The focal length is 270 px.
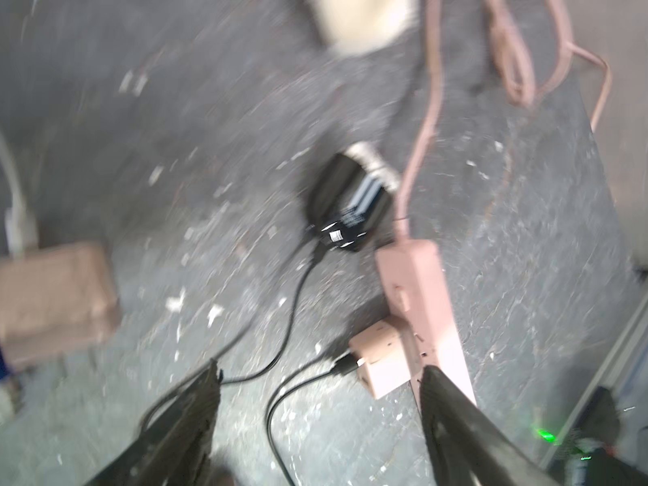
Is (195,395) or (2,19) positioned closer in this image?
(195,395)

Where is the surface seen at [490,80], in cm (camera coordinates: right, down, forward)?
(17.4, -16.0, 28.2)

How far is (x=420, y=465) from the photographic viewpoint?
0.253 meters

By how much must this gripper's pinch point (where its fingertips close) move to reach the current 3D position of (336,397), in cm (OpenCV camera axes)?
(1.1, 6.6, 12.0)

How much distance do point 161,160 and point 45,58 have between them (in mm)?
73

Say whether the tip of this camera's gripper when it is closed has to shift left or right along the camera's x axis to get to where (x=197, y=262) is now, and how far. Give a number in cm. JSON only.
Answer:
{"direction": "left", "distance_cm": 8.0}

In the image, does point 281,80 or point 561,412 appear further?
point 561,412

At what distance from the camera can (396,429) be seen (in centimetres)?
24.1

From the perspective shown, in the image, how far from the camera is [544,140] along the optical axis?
322 millimetres

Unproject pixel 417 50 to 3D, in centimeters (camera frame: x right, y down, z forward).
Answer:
(8.5, -16.4, 24.2)

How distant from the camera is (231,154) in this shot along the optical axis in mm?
181

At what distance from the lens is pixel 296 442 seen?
0.205 meters

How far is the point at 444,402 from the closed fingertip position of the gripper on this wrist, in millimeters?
40

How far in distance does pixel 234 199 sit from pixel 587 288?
45.1 cm

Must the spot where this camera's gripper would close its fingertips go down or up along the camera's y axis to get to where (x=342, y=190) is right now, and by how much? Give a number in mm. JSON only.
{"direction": "up", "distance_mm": 81}

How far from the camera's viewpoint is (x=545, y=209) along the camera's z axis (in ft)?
1.066

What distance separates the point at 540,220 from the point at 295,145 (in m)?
0.302

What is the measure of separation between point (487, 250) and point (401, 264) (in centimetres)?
13.8

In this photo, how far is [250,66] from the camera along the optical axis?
0.184 meters

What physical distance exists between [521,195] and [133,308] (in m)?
0.373

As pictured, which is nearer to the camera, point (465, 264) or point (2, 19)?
point (2, 19)

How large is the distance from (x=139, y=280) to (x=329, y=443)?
17.6 cm

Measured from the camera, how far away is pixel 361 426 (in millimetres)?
227

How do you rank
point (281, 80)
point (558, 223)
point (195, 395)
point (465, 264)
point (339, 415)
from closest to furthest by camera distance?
point (195, 395) → point (281, 80) → point (339, 415) → point (465, 264) → point (558, 223)

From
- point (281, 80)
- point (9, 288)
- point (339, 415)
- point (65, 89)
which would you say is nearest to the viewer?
point (9, 288)

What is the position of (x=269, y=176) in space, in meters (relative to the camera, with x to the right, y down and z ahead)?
(-0.039, -0.045, 0.192)

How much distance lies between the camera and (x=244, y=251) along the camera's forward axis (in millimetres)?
186
